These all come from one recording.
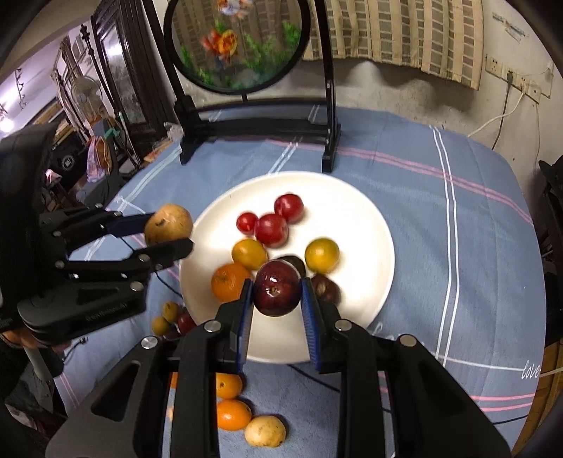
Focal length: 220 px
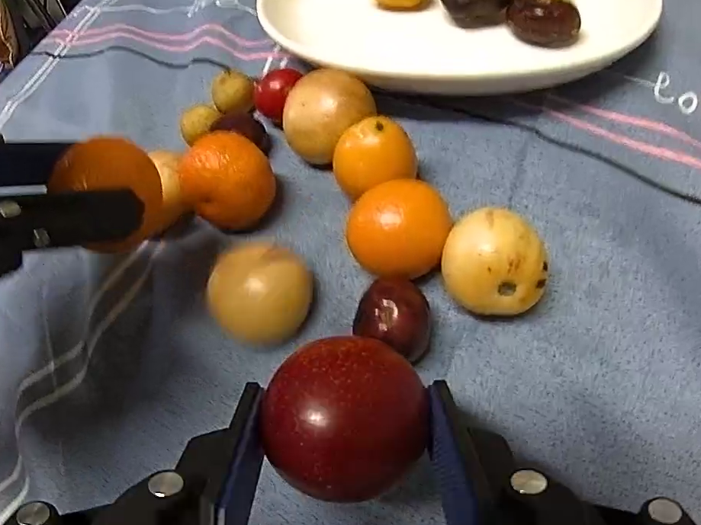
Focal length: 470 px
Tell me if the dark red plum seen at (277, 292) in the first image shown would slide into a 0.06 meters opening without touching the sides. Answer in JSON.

{"answer": true}

